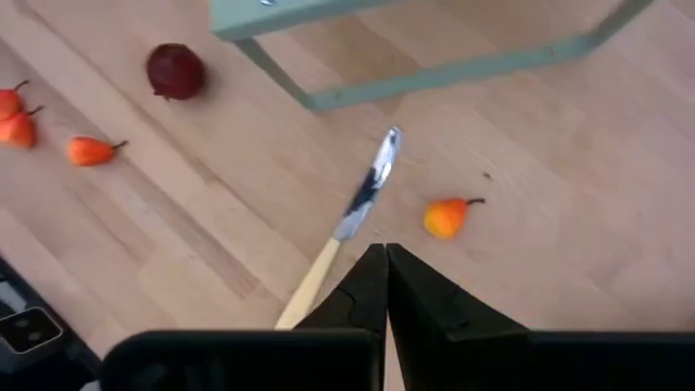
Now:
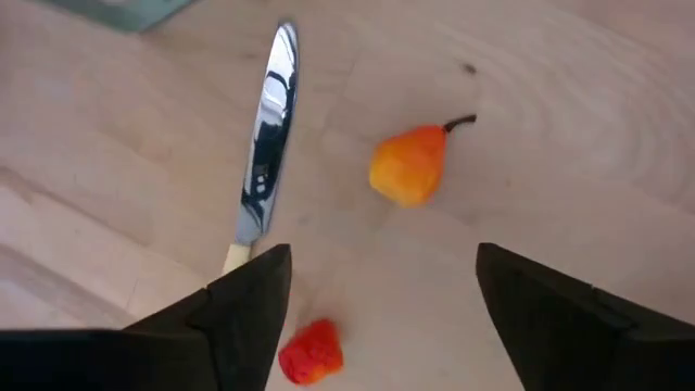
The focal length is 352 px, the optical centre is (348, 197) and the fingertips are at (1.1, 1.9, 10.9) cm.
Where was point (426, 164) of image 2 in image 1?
[456, 219]
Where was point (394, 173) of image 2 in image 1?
[439, 219]
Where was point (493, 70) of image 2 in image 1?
[499, 179]
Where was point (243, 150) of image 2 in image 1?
[353, 184]
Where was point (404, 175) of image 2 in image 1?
[444, 222]
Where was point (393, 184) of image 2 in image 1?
[437, 225]
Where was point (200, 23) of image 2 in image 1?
[351, 116]
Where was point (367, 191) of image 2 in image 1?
[418, 226]
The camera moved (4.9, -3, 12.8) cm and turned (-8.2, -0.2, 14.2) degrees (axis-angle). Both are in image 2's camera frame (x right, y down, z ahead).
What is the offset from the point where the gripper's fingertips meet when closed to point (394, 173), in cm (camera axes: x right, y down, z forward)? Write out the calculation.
Same point in image 1: (439, 219)
Lens distortion: small
Corrected for the turn = (439, 219) rotated by (8.2, 0.2, -14.2) degrees = (437, 146)
Parallax in x = 437 - 394 = 43 px
Pixels from centre = 437 - 348 = 89 px
Depth = (focal length * move right - pixels from centre * move ahead) / parallax = (352 * 4.9 - 89 * 12.8) / 43 = (1724.8 - 1139.2) / 43 = 585.6 / 43 = 13.6 cm
Right of the camera = (x - centre x) * depth / focal length = (394 - 348) * 13.6 / 352 = 1.8 cm
Down from the camera = (y - centre y) * depth / focal length = (173 - 197) * 13.6 / 352 = -0.9 cm
Offset = (right, down, depth) - fingertips = (1.8, -0.9, 13.6) - (1.1, 1.9, 10.9) = (0.7, -2.8, 2.7) cm
Is that point where the fingertips would close? no
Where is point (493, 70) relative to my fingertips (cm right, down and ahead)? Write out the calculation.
Same point in image 1: (499, 179)
Lens distortion: small
Corrected for the turn = (499, 179) rotated by (8.2, 0.2, -14.2) degrees = (489, 90)
Parallax in y = 90 - 70 = 20 px
Pixels from centre = 90 - 197 = -107 px
Depth = (focal length * move down - pixels from centre * move ahead) / parallax = (352 * (-3) - (-107) * 12.8) / 20 = (-1056 - (-1369.6)) / 20 = 313.6 / 20 = 15.7 cm
Right of the camera = (x - centre x) * depth / focal length = (493 - 348) * 15.7 / 352 = 6.5 cm
Down from the camera = (y - centre y) * depth / focal length = (70 - 197) * 15.7 / 352 = -5.7 cm
Offset = (right, down, depth) - fingertips = (6.5, -5.7, 15.7) - (1.1, 1.9, 10.9) = (5.4, -7.6, 4.8) cm
Is that point where the fingertips would close? no
